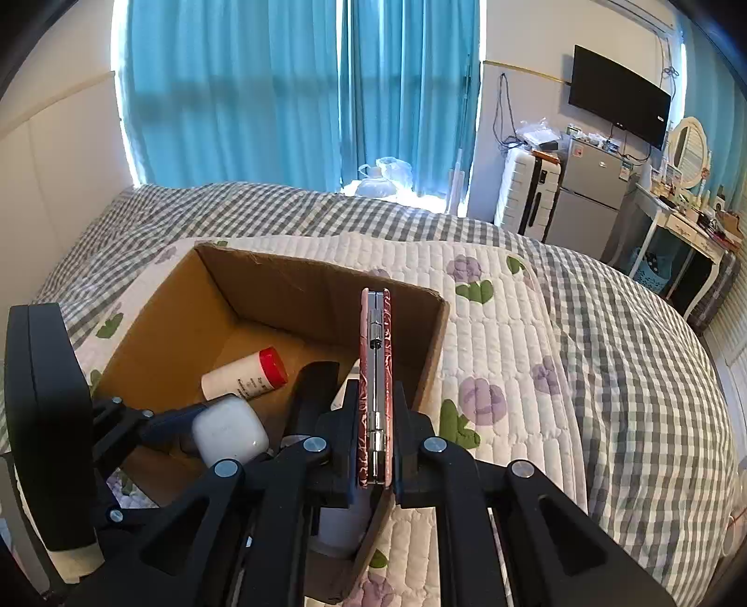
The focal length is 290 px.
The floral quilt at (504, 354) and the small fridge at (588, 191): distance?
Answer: 1.498 m
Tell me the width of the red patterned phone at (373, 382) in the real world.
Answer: 0.011 m
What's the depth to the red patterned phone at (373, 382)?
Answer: 0.095 m
